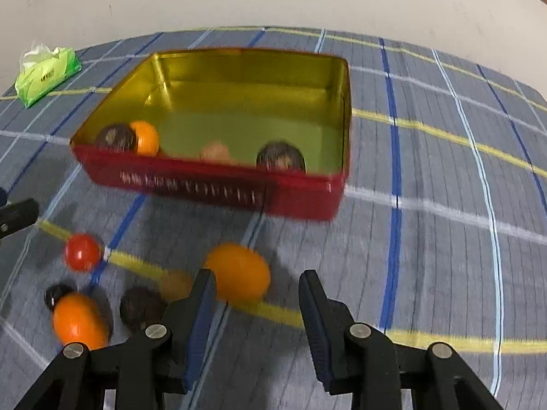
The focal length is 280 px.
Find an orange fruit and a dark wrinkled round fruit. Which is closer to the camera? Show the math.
Orange fruit: pixel (241, 272), depth ≈ 16.0 cm
Dark wrinkled round fruit: pixel (277, 154), depth ≈ 21.1 cm
Depths: 16.0 < 21.1
Closer to the camera: orange fruit
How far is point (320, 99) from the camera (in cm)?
29.7
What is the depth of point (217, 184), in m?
0.198
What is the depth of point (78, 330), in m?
0.134
